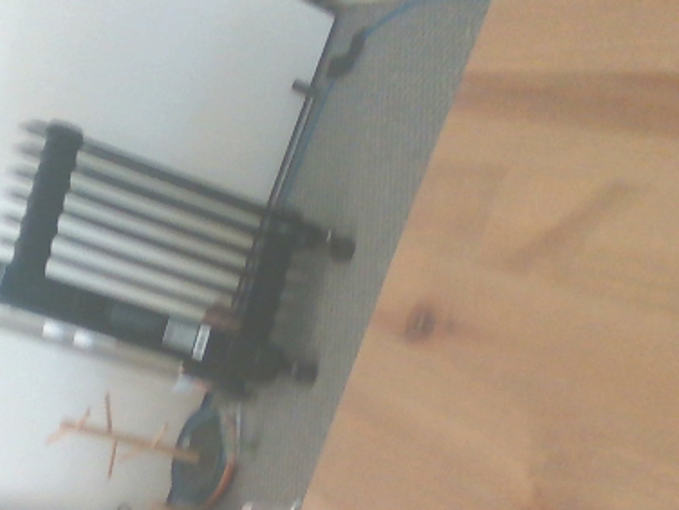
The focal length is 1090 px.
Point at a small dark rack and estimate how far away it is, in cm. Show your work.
Position in the image: (139, 254)
Edge pixels: (135, 344), (196, 179)
Size in pixels = √((196 − 135)² + (344 − 179)²) = 176 px
Physical size ≈ 32.4 cm
Distance = focal length × physical size ÷ size in pixels = 1090 × 32.4 ÷ 176 = 200.7 cm
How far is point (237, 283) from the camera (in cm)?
211.4
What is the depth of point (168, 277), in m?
2.036
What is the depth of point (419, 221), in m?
0.587
